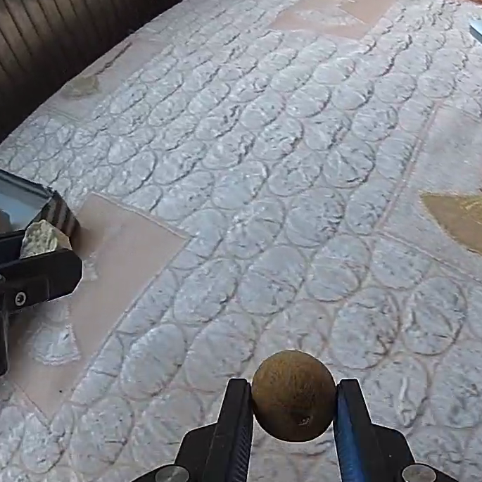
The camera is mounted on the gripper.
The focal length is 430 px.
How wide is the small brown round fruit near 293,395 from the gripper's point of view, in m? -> 0.023 meters
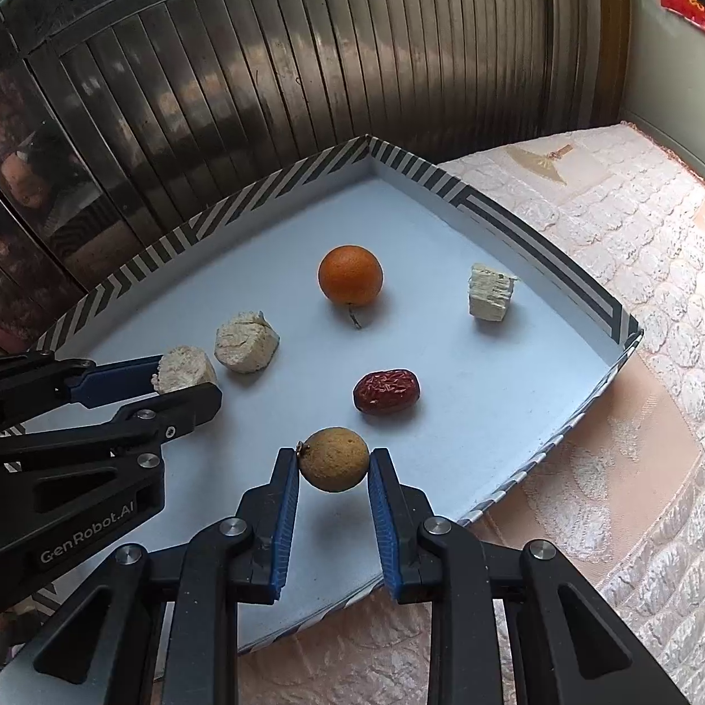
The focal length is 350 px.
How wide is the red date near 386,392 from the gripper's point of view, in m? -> 0.019 meters
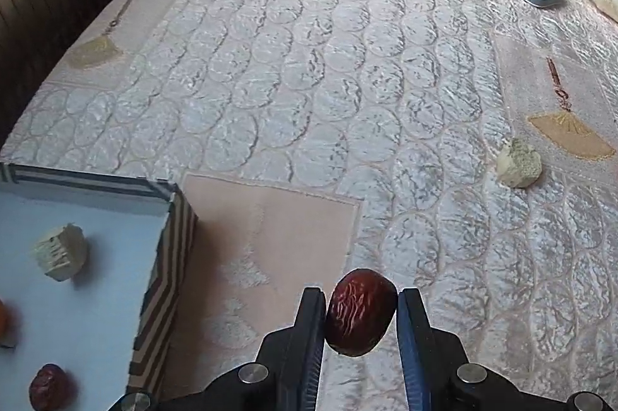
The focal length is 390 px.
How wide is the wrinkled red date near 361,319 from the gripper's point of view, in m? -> 0.020 meters
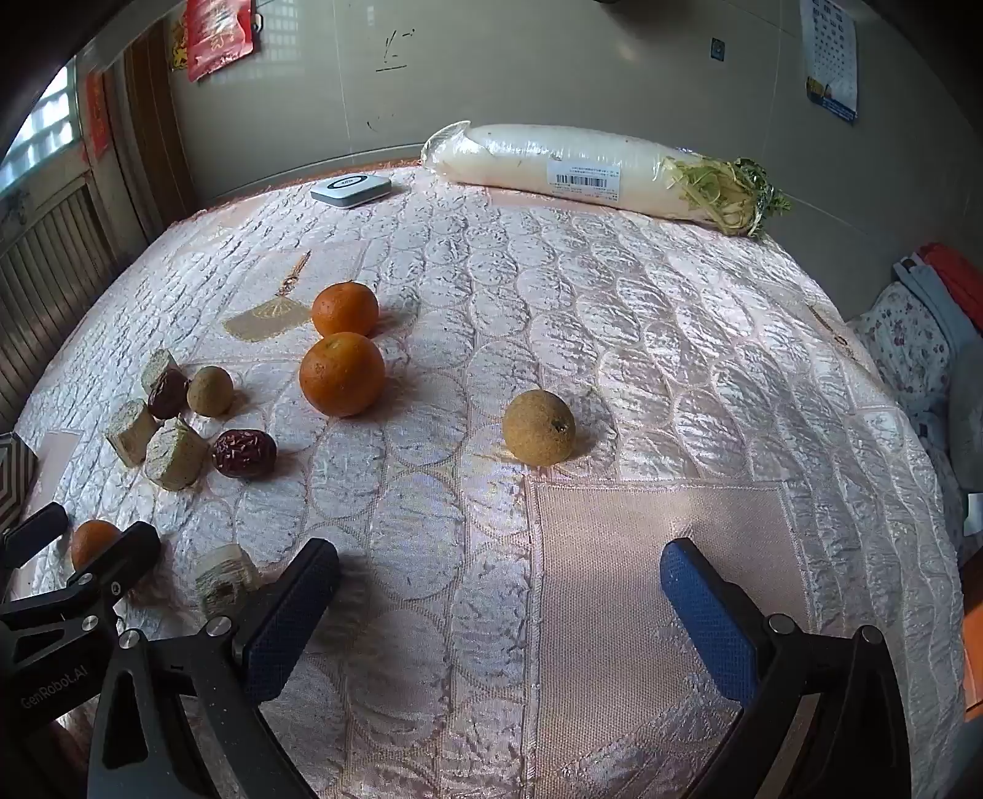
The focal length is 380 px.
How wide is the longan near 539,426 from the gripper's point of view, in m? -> 0.024 meters
